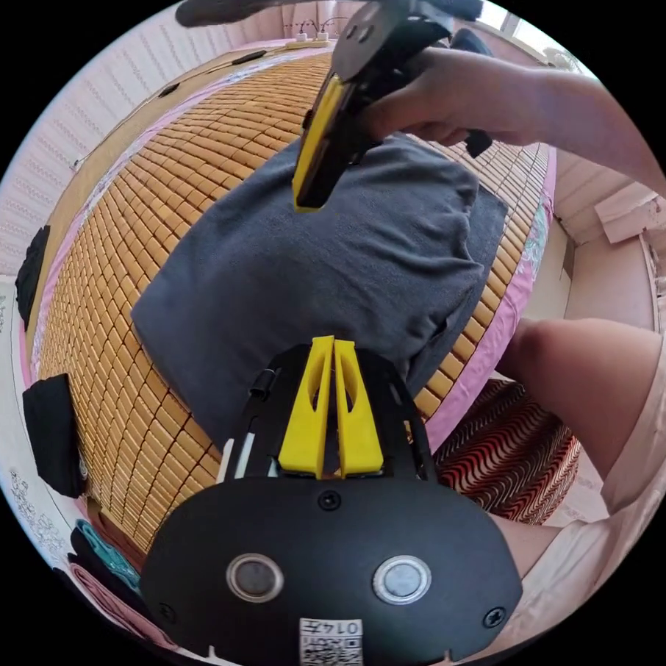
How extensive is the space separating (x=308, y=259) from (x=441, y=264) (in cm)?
15.6

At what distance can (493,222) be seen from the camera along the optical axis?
223 millimetres

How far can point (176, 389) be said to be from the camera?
20.2 centimetres

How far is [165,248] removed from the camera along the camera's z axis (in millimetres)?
240

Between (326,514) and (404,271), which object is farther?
(404,271)

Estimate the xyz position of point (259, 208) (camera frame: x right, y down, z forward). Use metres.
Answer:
(-0.095, -0.161, 0.231)

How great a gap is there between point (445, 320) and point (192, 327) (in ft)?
0.976

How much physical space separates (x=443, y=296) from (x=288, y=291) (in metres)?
0.175

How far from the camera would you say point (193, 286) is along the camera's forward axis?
0.225 m

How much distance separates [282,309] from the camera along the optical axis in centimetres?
21.9

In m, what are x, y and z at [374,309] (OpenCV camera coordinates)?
(0.044, -0.025, 0.217)

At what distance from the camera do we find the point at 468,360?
21.3cm

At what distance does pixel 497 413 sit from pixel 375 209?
489 mm

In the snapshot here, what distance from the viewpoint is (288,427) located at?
7.0cm

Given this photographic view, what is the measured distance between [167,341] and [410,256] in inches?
12.41

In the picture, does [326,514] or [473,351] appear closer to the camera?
[326,514]

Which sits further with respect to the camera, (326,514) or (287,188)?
(287,188)

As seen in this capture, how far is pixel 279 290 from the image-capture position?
22.1 centimetres

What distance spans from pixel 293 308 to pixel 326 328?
0.042 metres

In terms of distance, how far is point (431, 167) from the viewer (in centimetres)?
21.5

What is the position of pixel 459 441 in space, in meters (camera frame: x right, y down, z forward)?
(0.276, 0.237, 0.366)
